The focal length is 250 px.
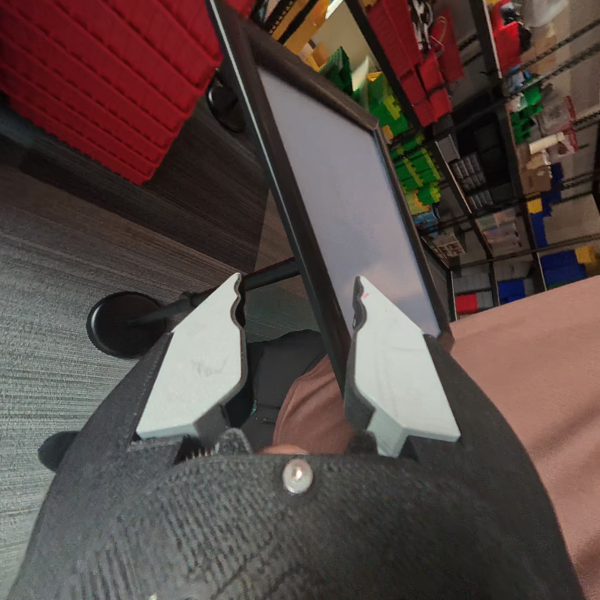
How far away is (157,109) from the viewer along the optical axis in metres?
0.728

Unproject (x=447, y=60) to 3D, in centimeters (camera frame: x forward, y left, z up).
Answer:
(173.4, -101.5, 165.2)

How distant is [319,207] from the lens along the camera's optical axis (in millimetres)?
185

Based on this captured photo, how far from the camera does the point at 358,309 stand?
0.352 ft

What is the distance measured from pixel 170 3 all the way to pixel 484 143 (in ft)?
9.060

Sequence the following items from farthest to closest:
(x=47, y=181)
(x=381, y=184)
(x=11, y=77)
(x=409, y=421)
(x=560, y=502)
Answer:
1. (x=47, y=181)
2. (x=11, y=77)
3. (x=381, y=184)
4. (x=560, y=502)
5. (x=409, y=421)

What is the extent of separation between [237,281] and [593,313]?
0.376 metres

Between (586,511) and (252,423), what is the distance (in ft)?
1.523

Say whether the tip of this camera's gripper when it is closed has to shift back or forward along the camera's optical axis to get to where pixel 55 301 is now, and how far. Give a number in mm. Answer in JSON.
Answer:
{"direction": "forward", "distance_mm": 658}

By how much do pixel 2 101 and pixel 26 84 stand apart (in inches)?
7.16

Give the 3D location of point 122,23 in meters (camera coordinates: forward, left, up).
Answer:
(0.558, 0.394, 0.613)

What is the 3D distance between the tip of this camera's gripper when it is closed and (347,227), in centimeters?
8.4

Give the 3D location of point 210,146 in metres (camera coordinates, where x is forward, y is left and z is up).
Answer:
(1.330, 0.473, 0.813)

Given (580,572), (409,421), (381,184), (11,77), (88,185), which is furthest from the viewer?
(88,185)

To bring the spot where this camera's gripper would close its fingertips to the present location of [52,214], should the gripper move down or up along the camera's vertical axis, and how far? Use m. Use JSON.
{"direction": "up", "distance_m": 0.269}

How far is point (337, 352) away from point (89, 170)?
123.1cm

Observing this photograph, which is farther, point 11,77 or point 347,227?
point 11,77

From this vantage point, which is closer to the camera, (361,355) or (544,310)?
(361,355)

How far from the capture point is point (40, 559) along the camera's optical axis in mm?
43

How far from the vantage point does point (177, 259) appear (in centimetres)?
111.0

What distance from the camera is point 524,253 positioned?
3.469 metres

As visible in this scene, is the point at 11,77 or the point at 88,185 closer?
the point at 11,77

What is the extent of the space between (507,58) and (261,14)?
158.7cm

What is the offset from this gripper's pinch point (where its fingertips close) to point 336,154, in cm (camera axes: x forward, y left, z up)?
(7.4, -3.3, 11.6)

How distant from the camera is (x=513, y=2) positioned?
142.2 centimetres

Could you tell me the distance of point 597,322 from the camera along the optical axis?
10.30 inches

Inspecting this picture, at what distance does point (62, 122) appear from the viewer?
81.7 centimetres
